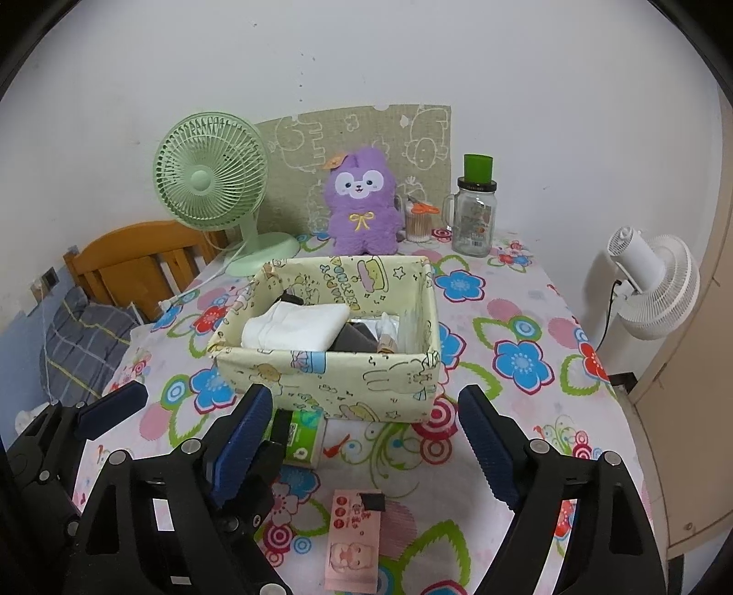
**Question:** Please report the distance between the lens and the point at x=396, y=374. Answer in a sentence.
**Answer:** The depth of the point at x=396, y=374 is 0.202 m.

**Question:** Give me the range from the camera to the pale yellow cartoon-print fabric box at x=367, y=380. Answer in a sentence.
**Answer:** Along the camera's viewing axis, the pale yellow cartoon-print fabric box at x=367, y=380 is 0.208 m out.

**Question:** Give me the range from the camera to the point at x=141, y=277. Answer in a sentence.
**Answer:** From the lens, the point at x=141, y=277 is about 0.729 m away.

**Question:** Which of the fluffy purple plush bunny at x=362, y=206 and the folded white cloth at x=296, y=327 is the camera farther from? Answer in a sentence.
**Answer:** Of the pair the fluffy purple plush bunny at x=362, y=206 and the folded white cloth at x=296, y=327, the one farther out is the fluffy purple plush bunny.

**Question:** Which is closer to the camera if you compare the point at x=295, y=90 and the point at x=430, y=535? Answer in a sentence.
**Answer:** Depth-wise, of the point at x=295, y=90 and the point at x=430, y=535, the nearer is the point at x=430, y=535.

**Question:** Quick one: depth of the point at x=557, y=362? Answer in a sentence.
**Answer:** The distance from the camera to the point at x=557, y=362 is 0.284 m.

